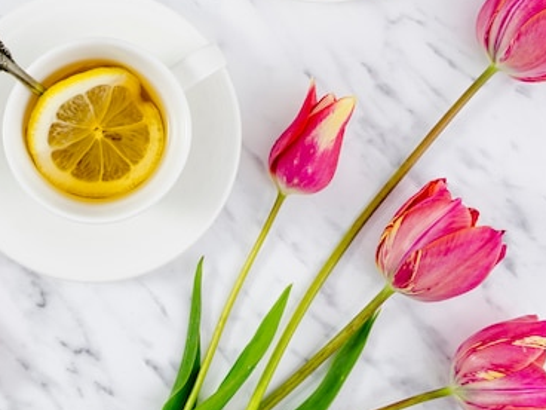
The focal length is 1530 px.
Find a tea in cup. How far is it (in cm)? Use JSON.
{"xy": [103, 127], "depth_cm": 73.0}
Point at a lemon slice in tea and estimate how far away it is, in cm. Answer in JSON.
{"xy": [95, 134], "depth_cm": 73.1}
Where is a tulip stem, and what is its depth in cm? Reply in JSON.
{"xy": [352, 236], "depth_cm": 77.0}
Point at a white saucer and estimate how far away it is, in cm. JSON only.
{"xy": [34, 219], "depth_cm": 76.4}
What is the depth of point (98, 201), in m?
0.735
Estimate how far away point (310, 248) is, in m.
0.795
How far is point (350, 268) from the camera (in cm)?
79.7
